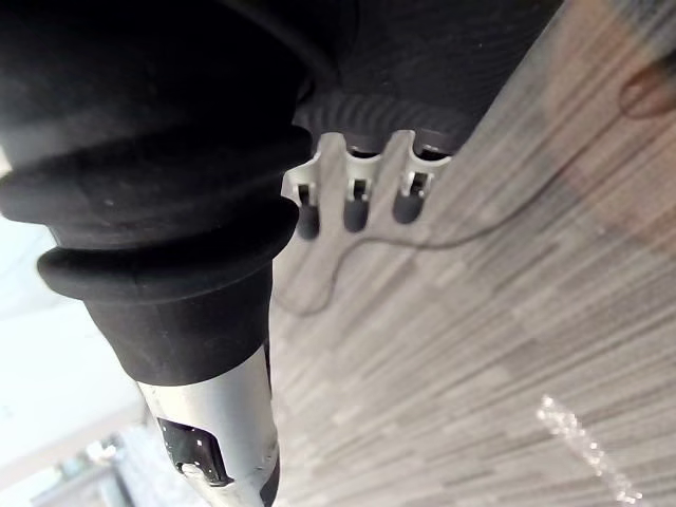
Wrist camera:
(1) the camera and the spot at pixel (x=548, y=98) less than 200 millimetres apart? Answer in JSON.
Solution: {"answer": false}
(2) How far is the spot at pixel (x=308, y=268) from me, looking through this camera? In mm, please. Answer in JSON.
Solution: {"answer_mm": 933}
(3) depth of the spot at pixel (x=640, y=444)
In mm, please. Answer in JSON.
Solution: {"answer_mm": 493}
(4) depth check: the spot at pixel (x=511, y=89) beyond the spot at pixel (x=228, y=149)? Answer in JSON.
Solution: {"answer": true}
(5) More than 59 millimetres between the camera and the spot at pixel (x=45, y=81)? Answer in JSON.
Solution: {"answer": false}
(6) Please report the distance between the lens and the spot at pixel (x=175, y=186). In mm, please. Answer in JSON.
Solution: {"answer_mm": 43}
